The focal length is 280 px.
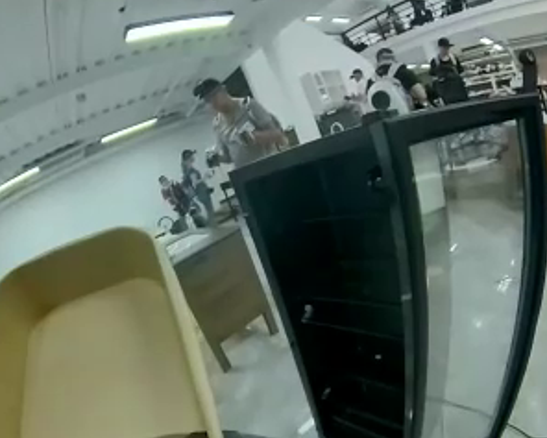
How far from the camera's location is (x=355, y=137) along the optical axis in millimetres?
474

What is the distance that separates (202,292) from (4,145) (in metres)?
4.05

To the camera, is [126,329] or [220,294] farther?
[220,294]

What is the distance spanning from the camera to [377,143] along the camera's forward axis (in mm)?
425

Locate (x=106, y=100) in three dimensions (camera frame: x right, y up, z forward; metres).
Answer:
(-2.483, 1.994, 3.928)

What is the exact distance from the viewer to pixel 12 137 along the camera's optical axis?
2952mm

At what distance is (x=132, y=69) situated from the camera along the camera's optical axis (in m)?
3.21

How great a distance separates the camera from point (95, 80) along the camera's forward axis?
2.93m

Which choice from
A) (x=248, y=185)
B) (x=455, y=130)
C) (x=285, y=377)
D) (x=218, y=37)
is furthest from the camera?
(x=218, y=37)

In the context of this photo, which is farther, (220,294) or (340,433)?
(220,294)

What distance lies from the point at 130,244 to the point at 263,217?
55.9 cm

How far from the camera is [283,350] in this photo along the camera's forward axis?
5.047 feet

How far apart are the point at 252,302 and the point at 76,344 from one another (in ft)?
5.03

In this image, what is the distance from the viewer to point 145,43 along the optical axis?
10.118ft

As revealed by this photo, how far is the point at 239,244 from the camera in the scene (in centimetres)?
155.9

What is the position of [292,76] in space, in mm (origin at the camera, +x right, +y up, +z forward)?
(326, 2086, 4153)

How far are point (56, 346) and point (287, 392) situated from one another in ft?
4.48
